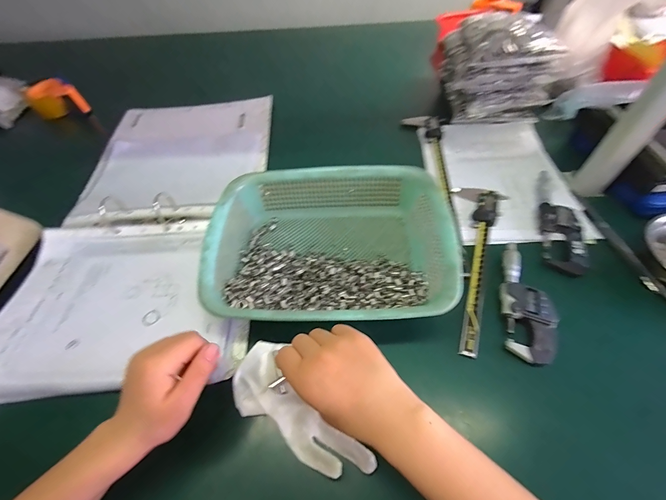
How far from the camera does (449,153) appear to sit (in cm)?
56.6

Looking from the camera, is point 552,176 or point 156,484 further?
point 552,176

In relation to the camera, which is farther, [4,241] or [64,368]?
[4,241]

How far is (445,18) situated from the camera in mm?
806

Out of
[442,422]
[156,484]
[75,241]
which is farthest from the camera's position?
[75,241]

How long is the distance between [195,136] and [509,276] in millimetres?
625

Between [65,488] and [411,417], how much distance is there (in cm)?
27.7

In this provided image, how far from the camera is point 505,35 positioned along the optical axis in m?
0.514

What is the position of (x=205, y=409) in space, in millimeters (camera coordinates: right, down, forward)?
(-139, 173, 328)

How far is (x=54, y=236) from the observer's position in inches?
17.79

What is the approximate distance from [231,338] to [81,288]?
0.743ft

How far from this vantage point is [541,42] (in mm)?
501

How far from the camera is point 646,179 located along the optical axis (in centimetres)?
41.8

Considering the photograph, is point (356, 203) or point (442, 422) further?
point (356, 203)

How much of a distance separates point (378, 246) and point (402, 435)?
0.269 meters

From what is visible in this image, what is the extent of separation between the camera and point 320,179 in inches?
17.43

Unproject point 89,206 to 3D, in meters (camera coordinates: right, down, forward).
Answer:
(-0.397, -0.071, 0.492)

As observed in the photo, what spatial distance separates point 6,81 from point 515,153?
111.5 centimetres

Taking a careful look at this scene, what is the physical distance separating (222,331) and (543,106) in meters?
0.687

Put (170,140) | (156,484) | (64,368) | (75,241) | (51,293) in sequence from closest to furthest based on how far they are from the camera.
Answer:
(156,484)
(64,368)
(51,293)
(75,241)
(170,140)

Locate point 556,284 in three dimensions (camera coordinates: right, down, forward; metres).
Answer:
(0.328, 0.050, 0.444)

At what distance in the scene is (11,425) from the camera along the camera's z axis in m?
0.404

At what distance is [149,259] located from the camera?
438 millimetres
